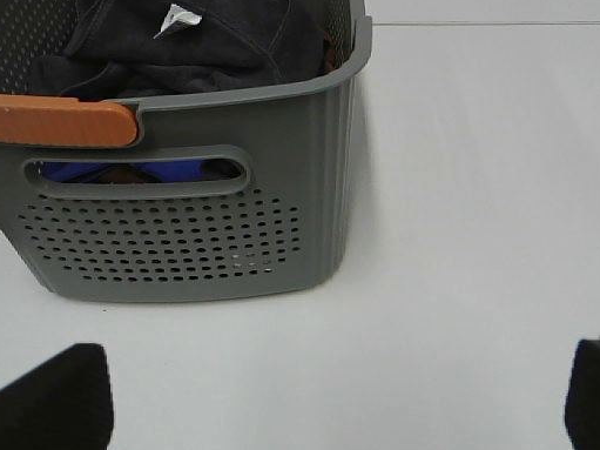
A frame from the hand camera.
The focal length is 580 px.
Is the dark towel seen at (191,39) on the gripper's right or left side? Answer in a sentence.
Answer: The lateral correction needed for the dark towel seen at (191,39) is to the left.
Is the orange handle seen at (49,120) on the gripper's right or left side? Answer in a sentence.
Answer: The lateral correction needed for the orange handle seen at (49,120) is to the left.
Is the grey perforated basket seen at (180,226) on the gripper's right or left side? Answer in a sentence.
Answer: The lateral correction needed for the grey perforated basket seen at (180,226) is to the left.
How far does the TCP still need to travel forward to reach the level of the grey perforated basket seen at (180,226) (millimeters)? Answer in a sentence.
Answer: Along the tool axis, the grey perforated basket seen at (180,226) sits beyond the tool tip by 239 mm.
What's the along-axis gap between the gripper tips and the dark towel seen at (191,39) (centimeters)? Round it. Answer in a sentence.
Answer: The gripper's remaining advance to be level with the dark towel seen at (191,39) is 38 cm.
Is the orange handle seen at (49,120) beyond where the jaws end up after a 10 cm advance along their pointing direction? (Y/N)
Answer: Y
